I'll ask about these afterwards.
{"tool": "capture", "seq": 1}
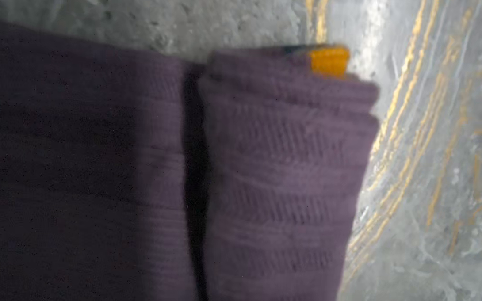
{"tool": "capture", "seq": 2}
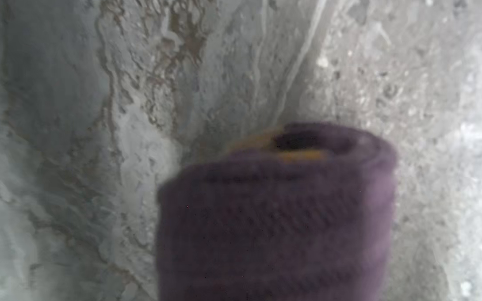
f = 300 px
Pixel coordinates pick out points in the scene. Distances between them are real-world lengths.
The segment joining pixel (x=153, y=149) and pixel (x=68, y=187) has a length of 0.048 metres.
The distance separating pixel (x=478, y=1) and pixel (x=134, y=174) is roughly 0.111 metres.
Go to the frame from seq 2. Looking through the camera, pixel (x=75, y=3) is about 0.111 metres away.
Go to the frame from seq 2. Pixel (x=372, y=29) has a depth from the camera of 0.067 metres.
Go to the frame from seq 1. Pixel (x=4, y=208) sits 0.099 metres from the camera.
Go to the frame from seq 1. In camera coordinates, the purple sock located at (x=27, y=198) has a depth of 0.098 metres.
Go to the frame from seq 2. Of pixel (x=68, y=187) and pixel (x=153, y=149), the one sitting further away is pixel (x=68, y=187).
